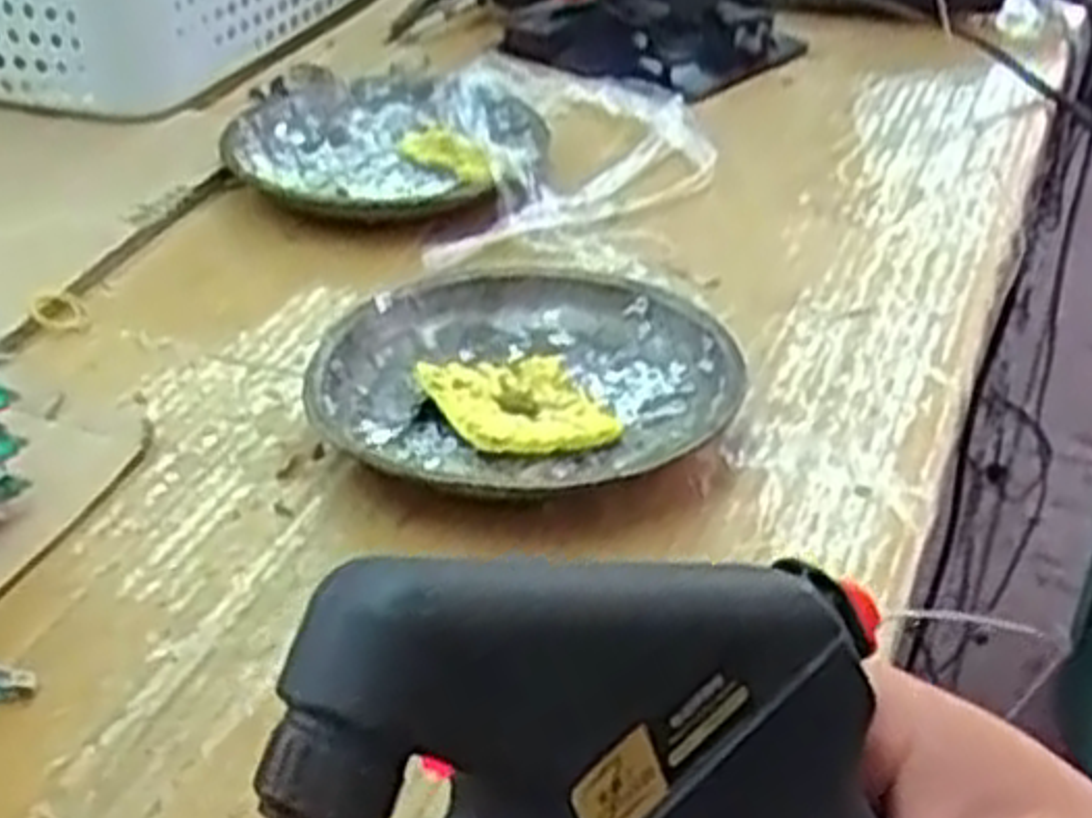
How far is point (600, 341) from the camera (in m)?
0.530
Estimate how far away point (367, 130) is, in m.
0.709
